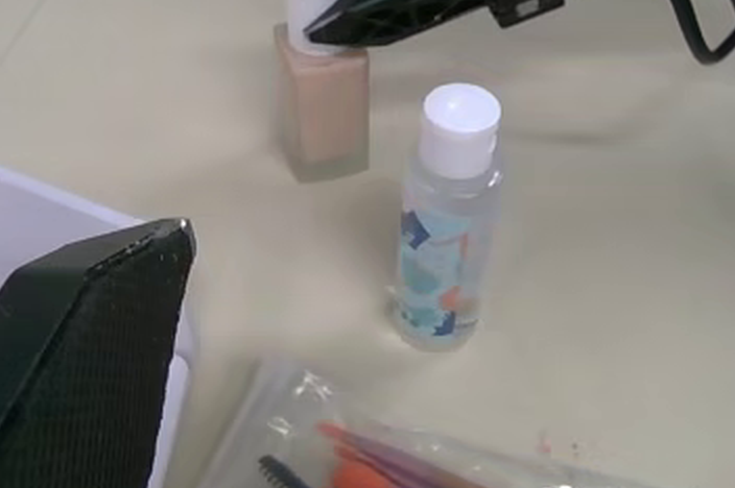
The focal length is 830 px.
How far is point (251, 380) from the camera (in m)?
0.281
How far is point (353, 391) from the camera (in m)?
0.280
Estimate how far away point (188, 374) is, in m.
0.276
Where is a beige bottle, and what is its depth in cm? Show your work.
Position in the image: (324, 80)
Edge pixels: (277, 54), (350, 50)
Size in pixels = √((350 - 277)² + (54 - 50)²) = 73 px
True size ≈ 2.9 cm
Depth = focal length · true size / size in pixels = 830 · 2.9 / 73 = 33.0 cm
